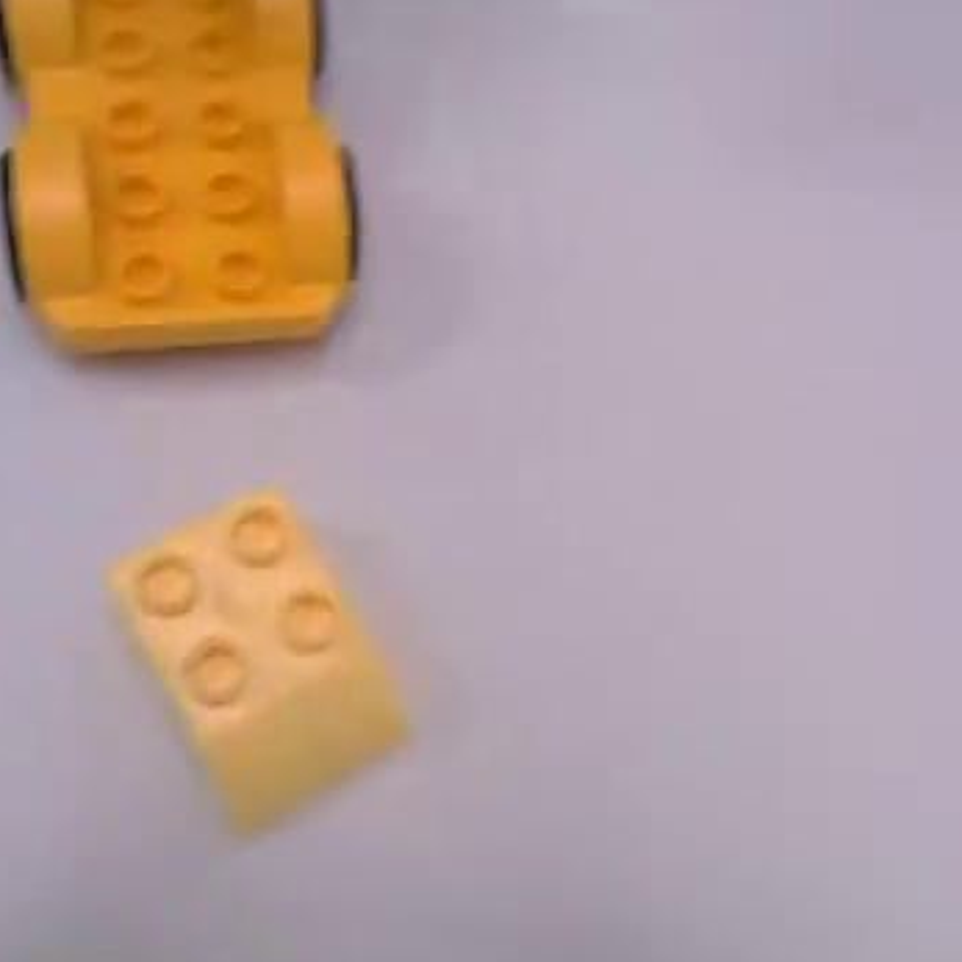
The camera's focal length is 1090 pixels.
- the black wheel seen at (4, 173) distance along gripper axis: 114 mm
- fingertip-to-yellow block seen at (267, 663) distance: 80 mm
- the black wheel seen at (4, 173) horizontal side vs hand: left
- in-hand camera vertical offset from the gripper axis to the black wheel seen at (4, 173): up: 39 mm
